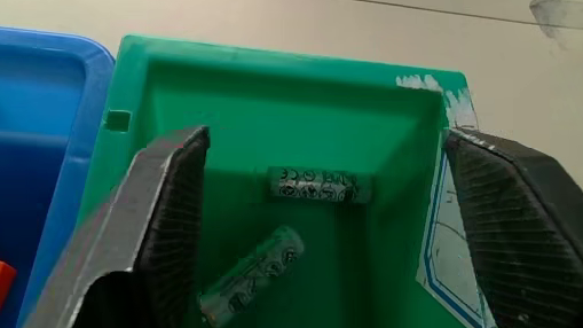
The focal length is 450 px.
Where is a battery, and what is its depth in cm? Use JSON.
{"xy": [229, 297], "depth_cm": 18.7}
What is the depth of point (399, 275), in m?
0.191
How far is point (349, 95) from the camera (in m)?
0.171
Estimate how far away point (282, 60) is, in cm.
16.5
